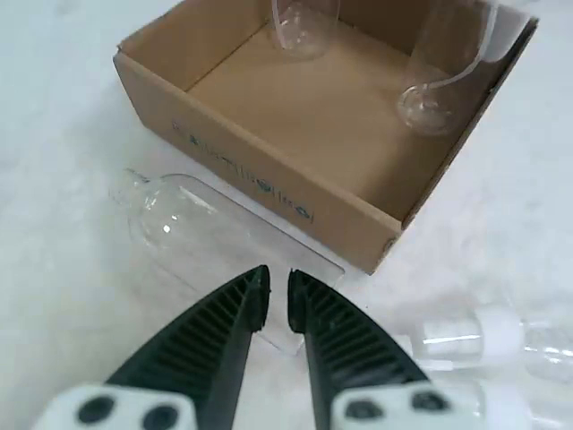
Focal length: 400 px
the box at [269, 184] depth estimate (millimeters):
196
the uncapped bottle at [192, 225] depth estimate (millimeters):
216
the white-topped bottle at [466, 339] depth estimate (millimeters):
187
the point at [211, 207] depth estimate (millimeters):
222
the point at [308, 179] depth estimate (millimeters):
171
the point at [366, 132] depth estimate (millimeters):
258
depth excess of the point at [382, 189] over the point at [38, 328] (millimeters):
48
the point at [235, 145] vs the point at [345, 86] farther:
point at [345, 86]
